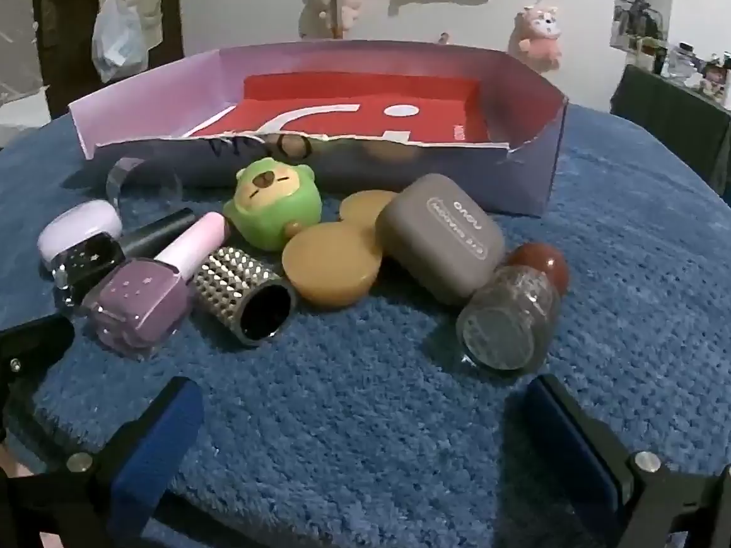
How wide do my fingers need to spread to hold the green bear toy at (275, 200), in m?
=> Roughly 0.043 m
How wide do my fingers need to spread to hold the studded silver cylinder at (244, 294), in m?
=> Roughly 0.024 m
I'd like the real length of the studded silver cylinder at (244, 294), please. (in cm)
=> Roughly 3.7 cm
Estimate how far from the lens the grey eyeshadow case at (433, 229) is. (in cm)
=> Roughly 13.8 cm
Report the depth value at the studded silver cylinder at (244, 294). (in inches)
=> Roughly 4.6 in
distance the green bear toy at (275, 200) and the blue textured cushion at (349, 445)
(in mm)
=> Roughly 101 mm
